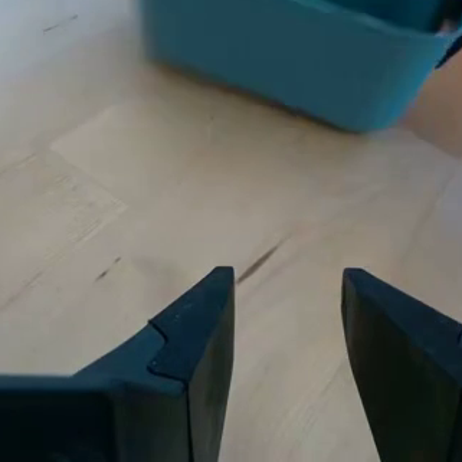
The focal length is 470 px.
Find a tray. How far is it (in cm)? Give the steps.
Pixel: (285, 30)
Edge pixels: (138, 10), (443, 52)
Size in pixels = sqrt((443 - 138)**2 + (52 - 10)**2) = 308 px
Real size ~ 13.4 cm
Depth = focal length * real size / size in pixels = 470 * 13.4 / 308 = 20.4 cm
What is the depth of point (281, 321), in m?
0.160
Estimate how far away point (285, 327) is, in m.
0.159
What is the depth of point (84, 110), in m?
0.208
